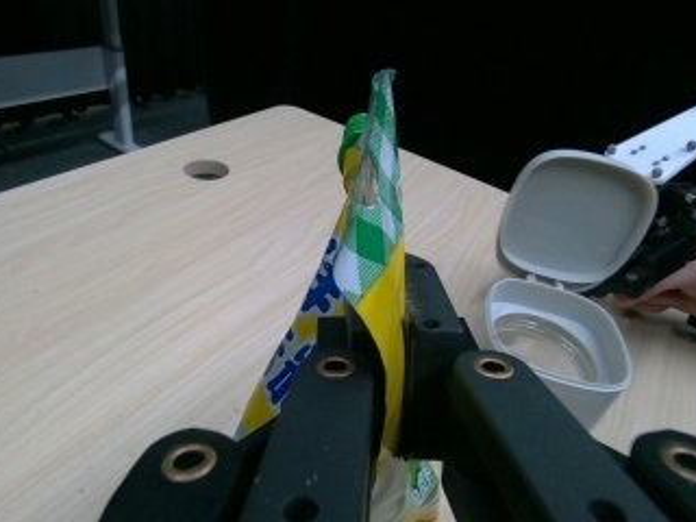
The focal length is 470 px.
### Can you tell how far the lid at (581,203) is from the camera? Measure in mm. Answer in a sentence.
The camera depth at the lid at (581,203) is 266 mm.

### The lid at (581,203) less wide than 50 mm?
no

